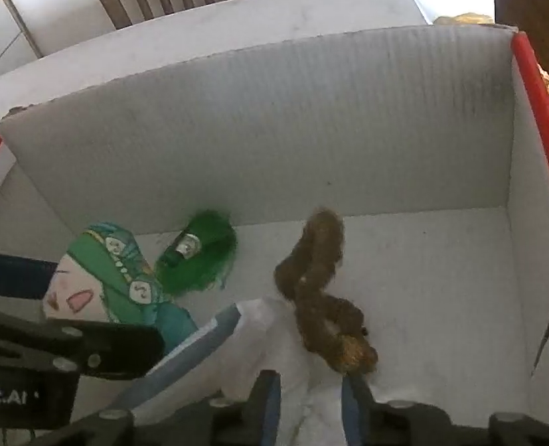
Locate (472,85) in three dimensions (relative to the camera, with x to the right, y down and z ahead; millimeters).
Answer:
(83, -60, 193)

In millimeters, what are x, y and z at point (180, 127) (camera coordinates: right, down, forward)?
(-47, -48, 242)

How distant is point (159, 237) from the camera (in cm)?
30.5

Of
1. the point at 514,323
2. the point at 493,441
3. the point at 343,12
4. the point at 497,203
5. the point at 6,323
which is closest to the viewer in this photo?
the point at 493,441

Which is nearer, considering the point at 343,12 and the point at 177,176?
the point at 177,176

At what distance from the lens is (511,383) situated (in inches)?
7.29

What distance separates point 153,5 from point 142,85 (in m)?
1.089

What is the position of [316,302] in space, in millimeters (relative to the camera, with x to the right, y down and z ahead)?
(17, 33, 205)

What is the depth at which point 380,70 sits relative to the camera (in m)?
0.199

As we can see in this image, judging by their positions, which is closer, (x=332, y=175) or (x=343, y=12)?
(x=332, y=175)

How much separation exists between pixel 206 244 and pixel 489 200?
0.154 meters

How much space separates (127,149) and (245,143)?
6.6 centimetres

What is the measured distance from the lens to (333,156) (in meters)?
0.241

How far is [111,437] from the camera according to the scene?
0.255 feet

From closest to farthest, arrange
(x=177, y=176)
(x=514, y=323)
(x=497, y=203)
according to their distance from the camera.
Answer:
(x=514, y=323) < (x=497, y=203) < (x=177, y=176)

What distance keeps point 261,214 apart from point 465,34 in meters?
0.151

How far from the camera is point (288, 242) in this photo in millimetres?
272

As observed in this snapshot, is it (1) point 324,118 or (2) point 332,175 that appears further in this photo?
(2) point 332,175

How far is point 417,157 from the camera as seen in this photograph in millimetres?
231

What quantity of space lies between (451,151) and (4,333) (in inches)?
7.87

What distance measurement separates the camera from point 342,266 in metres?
0.252

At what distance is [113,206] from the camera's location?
29.4 centimetres

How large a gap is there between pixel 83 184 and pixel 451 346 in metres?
0.222
